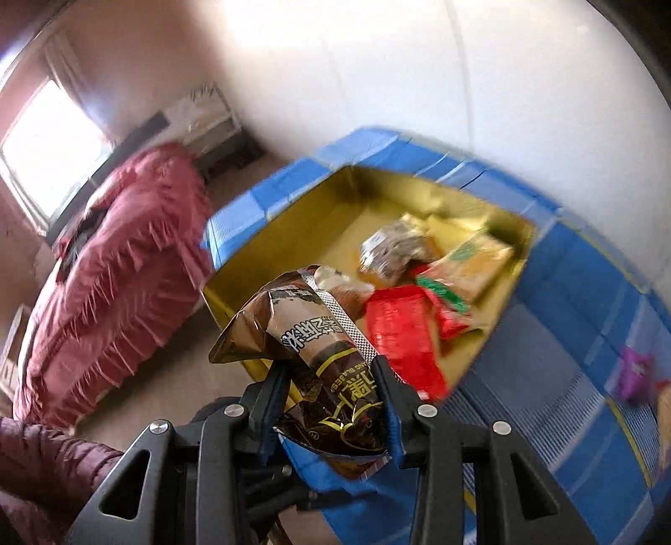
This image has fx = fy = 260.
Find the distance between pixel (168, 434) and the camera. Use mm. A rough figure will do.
60

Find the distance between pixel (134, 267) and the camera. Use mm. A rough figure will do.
577

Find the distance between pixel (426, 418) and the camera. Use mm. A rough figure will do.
72

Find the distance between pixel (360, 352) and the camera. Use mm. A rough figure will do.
102

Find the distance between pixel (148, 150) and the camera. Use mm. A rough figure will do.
1543

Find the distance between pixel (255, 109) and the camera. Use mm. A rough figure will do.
1282

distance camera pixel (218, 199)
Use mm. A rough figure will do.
1677

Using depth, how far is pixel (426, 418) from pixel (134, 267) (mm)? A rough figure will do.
786

